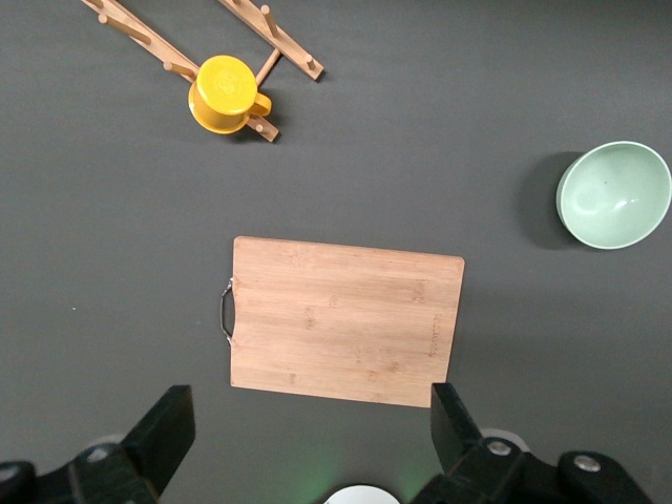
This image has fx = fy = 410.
The physical width of the cutting board located at column 339, row 320 comes out to 32.3 cm.
The z-distance from the camera to the cutting board located at column 339, row 320 is 60.1 cm.
